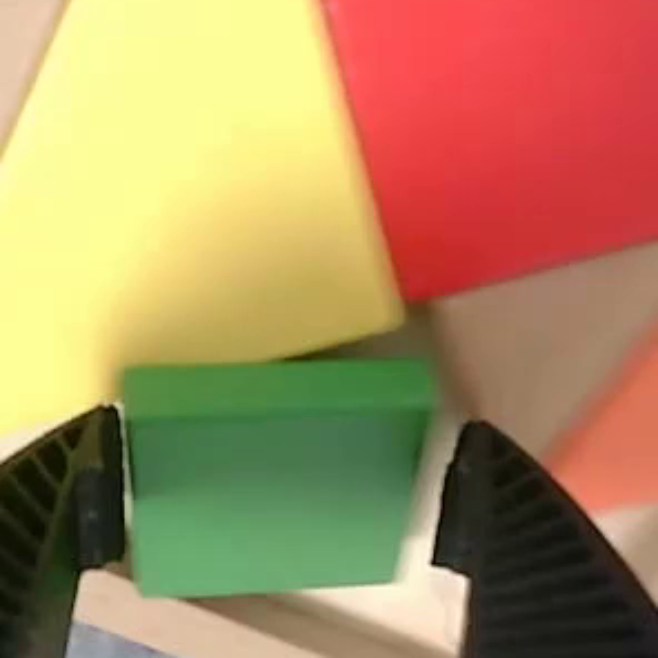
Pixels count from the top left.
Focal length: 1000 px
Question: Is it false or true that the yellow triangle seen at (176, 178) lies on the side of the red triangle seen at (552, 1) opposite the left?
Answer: false

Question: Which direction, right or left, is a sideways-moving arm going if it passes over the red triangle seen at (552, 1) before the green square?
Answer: left

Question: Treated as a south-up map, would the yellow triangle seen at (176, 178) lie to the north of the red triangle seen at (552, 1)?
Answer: yes

